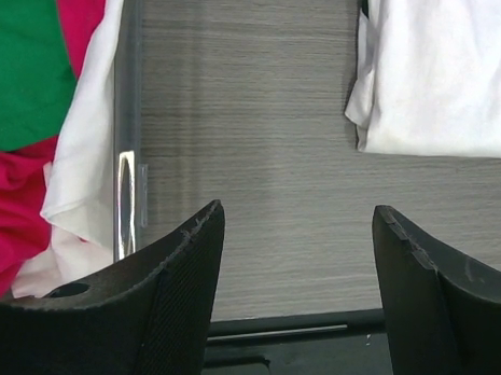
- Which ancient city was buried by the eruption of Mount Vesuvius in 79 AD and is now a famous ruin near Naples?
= Pompeii
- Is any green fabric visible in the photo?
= Yes, there is green fabric on the left side.
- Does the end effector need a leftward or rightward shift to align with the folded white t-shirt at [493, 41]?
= right
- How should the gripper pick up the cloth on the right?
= Pinch an edge and lift gently.
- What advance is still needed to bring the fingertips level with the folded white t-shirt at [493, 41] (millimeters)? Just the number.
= 197
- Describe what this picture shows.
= Two black gripper fingers are over a grey wood-grain surface, with a white cloth at the upper right and red, green and white fabric on the left beside a clear plastic edge.
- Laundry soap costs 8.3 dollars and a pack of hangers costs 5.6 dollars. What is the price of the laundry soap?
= The laundry soap costs 8.3 dollars.
